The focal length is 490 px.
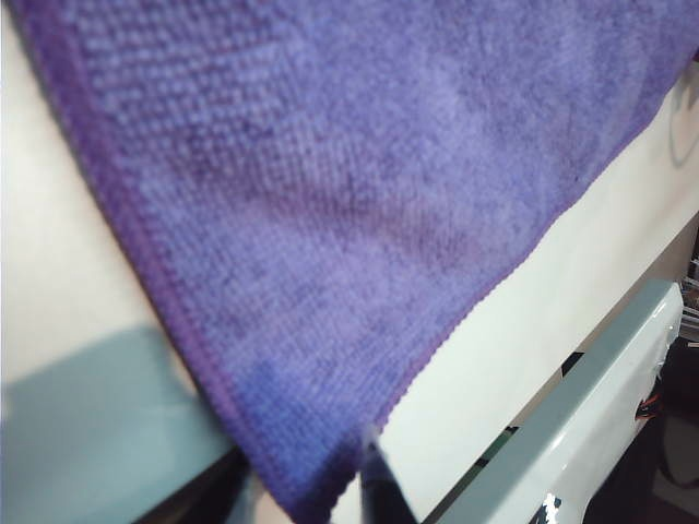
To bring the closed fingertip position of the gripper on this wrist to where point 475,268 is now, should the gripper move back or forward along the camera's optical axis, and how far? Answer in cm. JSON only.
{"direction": "forward", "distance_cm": 4.6}

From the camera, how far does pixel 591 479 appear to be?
362mm

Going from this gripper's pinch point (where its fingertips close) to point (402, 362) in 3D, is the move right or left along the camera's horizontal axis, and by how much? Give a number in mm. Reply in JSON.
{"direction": "right", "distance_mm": 21}

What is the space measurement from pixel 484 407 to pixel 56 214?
0.16 metres

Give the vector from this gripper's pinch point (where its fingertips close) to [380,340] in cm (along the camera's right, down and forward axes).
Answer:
(1.5, -1.9, 2.6)

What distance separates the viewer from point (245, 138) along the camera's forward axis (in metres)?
0.07

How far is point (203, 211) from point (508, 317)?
0.13 meters

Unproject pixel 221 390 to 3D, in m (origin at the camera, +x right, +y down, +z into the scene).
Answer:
(-0.024, 0.022, 0.088)

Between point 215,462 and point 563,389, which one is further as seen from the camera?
point 563,389

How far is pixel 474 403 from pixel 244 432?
110 mm

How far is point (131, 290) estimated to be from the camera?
7.6 cm

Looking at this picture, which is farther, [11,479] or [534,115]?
[534,115]

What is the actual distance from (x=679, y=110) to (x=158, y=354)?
29.3 cm

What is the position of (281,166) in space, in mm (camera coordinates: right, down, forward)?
(-13, -16, 80)

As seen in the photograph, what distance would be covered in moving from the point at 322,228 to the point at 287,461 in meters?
0.05

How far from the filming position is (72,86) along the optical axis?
61 mm

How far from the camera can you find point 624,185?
0.23m

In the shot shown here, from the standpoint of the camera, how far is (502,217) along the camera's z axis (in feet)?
0.45

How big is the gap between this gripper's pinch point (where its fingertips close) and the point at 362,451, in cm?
2.5

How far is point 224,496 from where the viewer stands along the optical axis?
80 millimetres

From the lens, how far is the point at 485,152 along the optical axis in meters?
0.13

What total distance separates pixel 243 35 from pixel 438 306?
0.289ft

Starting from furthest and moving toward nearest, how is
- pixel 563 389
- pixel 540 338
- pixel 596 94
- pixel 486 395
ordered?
pixel 563 389, pixel 540 338, pixel 486 395, pixel 596 94

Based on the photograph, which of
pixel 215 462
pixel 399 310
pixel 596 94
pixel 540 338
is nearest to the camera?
pixel 215 462

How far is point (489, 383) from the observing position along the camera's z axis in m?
0.18

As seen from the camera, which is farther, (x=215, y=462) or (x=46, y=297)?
(x=215, y=462)

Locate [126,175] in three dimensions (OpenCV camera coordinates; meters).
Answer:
(-0.031, -0.012, 0.067)
